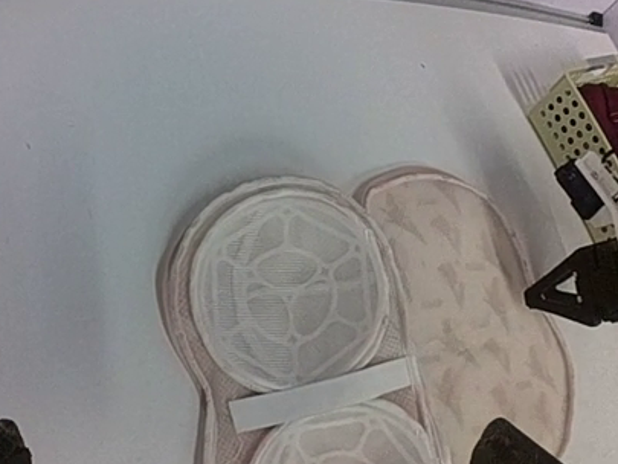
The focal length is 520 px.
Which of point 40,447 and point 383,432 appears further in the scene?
point 383,432

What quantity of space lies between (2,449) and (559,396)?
1.602 ft

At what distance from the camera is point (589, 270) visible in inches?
15.47

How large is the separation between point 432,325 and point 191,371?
201mm

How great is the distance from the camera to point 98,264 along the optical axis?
0.349m

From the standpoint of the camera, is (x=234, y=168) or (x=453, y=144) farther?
(x=453, y=144)

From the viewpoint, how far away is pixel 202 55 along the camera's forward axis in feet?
1.458

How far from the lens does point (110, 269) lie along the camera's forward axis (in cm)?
35.2

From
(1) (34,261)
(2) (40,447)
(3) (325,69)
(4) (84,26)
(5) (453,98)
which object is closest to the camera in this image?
(2) (40,447)

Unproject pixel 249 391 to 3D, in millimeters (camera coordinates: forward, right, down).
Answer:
(347, -39, 110)

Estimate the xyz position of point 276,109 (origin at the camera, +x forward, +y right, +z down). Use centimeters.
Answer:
(45.1, -2.8, -10.8)

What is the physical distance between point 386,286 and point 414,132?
182 mm

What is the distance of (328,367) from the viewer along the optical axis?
1.197ft

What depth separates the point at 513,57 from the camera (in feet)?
2.008

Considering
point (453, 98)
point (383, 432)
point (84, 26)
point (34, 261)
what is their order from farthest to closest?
point (453, 98) → point (84, 26) → point (383, 432) → point (34, 261)

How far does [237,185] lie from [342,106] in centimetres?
13.8

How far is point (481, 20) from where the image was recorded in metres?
0.618

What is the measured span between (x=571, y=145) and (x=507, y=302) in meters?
0.203

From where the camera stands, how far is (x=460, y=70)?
22.05 inches

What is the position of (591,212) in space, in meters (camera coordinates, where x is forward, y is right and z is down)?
(0.412, 0.247, -0.013)

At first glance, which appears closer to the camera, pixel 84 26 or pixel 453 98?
pixel 84 26

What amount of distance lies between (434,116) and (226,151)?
225 mm

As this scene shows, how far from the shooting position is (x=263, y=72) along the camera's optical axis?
46.1cm
